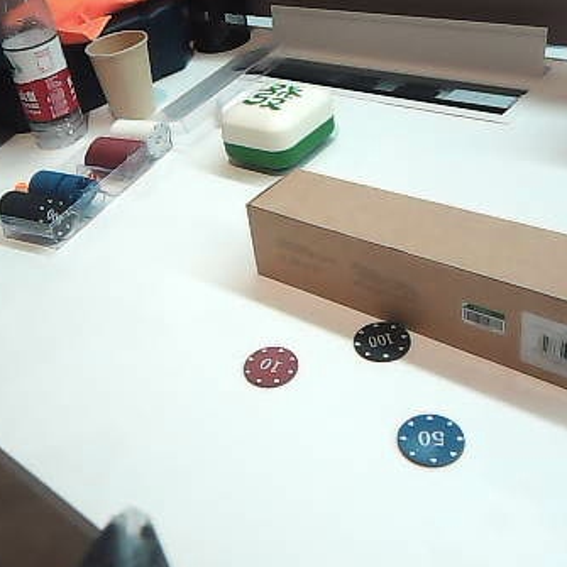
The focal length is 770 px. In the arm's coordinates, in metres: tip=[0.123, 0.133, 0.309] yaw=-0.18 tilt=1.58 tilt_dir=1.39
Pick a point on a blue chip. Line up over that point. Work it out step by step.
Blue chip: at (429, 440)
Going straight down, the gripper lands: below the picture
Offset right in the picture: about 0.086 m
Offset up in the picture: about 0.269 m
Picture right, in the arm's axes = (cos(yaw), sin(yaw)) = (cos(-0.18), sin(-0.18)) = (0.984, -0.179)
Picture up, in the arm's axes = (-sin(yaw), cos(yaw)) = (0.179, 0.984)
Move = offset right * picture right + offset up * picture up = 0.086 * (0.984, -0.179) + 0.269 * (0.179, 0.984) = (0.133, 0.249) m
New position = tip + move = (0.123, 0.133) + (0.133, 0.249) = (0.256, 0.382) m
Distance to move = sqrt(0.133^2 + 0.249^2) = 0.282 m
Lined up to begin with (within 0.02 m)? 0.282 >= 0.02, so no
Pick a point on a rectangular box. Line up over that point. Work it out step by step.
Rectangular box: at (462, 266)
Going straight down, the gripper lands: below the picture
Offset right in the picture: about 0.127 m
Offset up in the picture: about 0.344 m
Picture right, in the arm's axes = (cos(yaw), sin(yaw)) = (cos(-0.18), sin(-0.18)) = (0.984, -0.179)
Picture up, in the arm's axes = (-sin(yaw), cos(yaw)) = (0.179, 0.984)
Move = offset right * picture right + offset up * picture up = 0.127 * (0.984, -0.179) + 0.344 * (0.179, 0.984) = (0.187, 0.316) m
New position = tip + move = (0.123, 0.133) + (0.187, 0.316) = (0.310, 0.449) m
Distance to move = sqrt(0.187^2 + 0.316^2) = 0.367 m
Lined up to begin with (within 0.02 m)? 0.367 >= 0.02, so no
